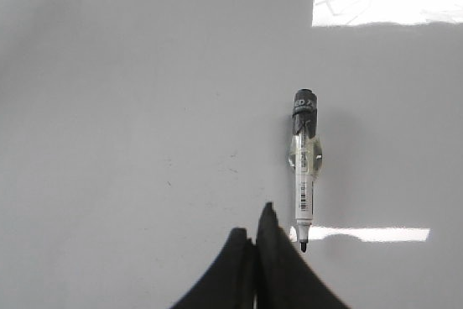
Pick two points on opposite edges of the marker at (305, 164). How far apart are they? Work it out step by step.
Actual size ≈ 13.6 cm
Opposite edges: (305, 89), (305, 250)
Size in the image = 250 − 89 = 161 px
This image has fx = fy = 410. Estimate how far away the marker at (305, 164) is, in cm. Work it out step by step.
Depth = focal length × actual size ÷ size in the image = 410 × 13.6 ÷ 161 = 34.6 cm
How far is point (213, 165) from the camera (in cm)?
36.8
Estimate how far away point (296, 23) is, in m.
0.400
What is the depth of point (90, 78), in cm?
38.7
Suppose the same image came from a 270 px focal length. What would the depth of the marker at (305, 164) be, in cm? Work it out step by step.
Depth = focal length × actual size ÷ size in the image = 270 × 13.6 ÷ 161 = 22.8 cm
